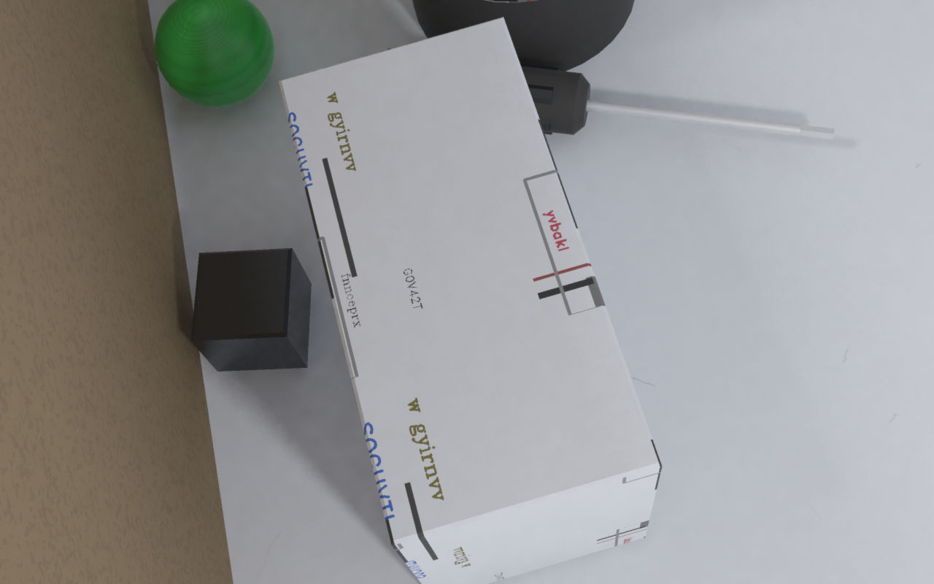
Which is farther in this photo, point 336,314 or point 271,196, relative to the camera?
point 271,196

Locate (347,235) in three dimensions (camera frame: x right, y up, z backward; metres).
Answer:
(-0.028, 0.013, -0.269)

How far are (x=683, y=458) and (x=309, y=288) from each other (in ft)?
0.397

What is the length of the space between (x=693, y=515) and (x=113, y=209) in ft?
0.570

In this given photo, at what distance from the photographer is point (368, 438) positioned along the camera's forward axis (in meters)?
0.249

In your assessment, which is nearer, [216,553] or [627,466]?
[627,466]

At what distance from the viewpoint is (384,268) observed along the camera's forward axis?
10.44 inches

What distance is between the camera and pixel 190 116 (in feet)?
1.243

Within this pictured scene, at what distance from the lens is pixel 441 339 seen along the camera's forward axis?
0.842 feet

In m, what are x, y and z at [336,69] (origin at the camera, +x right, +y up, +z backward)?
(-0.033, 0.056, -0.289)

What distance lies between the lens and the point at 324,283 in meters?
0.350

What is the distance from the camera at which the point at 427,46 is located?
0.289m

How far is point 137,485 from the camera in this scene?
10.04 inches

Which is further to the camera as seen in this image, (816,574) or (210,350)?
(210,350)

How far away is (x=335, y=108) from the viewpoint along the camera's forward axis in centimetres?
28.4

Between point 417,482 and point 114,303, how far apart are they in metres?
0.087

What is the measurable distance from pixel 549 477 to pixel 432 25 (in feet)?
0.592
